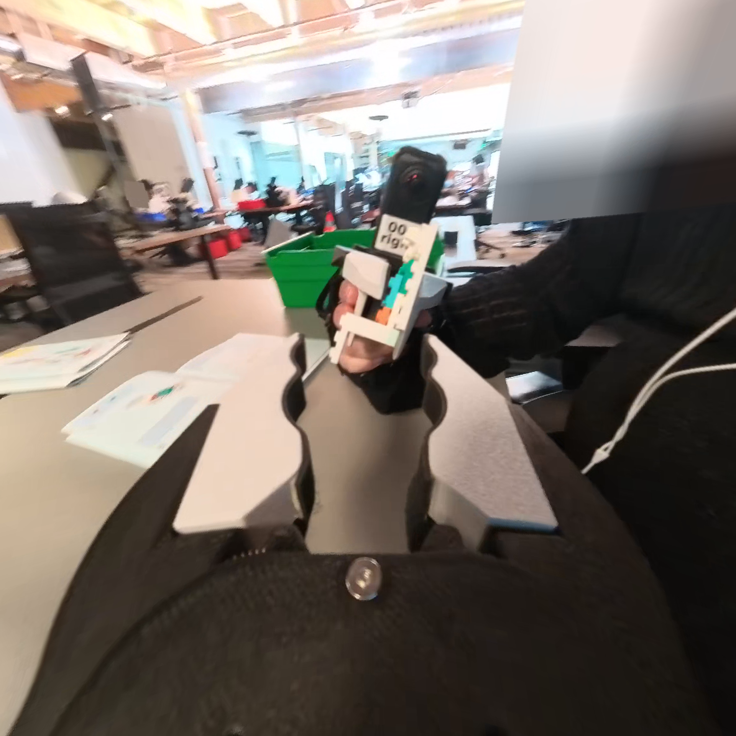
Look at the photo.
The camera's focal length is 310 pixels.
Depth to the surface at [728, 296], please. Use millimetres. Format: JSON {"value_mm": 177}
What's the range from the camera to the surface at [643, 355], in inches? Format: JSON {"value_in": 8.8}
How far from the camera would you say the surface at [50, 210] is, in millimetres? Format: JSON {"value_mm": 1523}
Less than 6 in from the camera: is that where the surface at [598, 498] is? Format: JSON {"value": true}
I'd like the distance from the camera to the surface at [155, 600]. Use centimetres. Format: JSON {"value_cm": 5.1}
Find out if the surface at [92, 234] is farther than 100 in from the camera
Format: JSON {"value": false}
